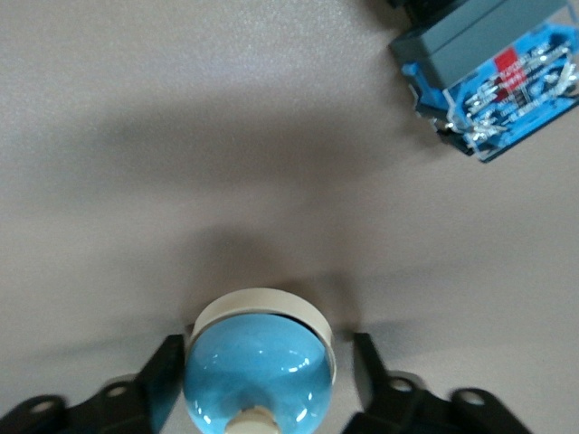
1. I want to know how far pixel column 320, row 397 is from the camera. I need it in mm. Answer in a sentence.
The distance between the lens and pixel column 320, row 397 is 123mm.
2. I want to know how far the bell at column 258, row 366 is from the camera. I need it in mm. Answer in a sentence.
The distance between the lens and the bell at column 258, row 366 is 118mm.
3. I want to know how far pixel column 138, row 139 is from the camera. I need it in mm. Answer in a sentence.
The distance between the lens and pixel column 138, row 139 is 120mm.
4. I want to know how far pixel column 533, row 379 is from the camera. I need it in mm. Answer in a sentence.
The distance between the lens and pixel column 533, row 379 is 158mm.
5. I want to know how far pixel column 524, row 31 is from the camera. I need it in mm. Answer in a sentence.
The distance between the lens and pixel column 524, row 31 is 81mm.
